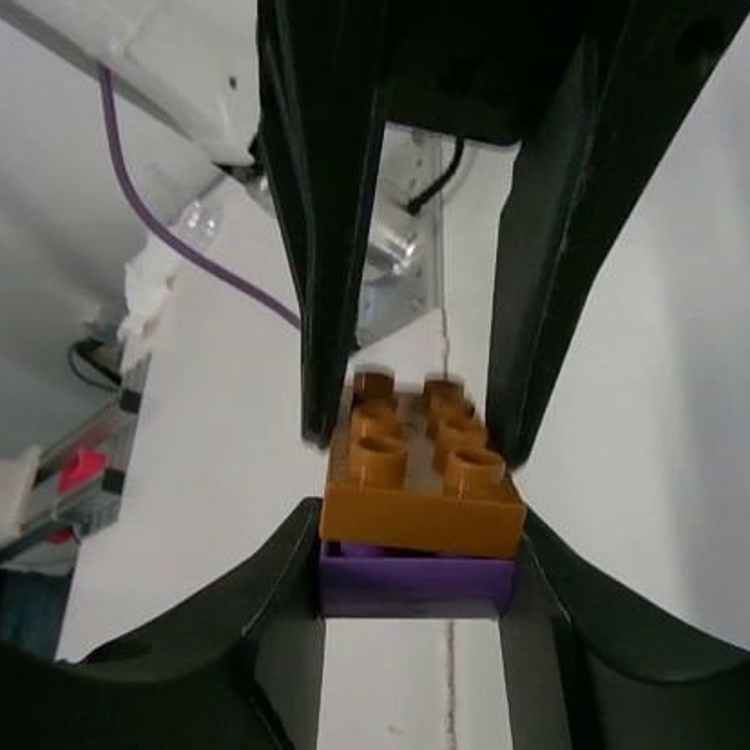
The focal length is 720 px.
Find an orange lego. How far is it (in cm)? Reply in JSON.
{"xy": [406, 488], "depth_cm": 11.0}
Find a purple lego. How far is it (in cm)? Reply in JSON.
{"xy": [366, 580], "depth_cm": 11.3}
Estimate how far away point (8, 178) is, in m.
1.04
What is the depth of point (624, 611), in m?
0.09
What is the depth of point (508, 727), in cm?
36.8
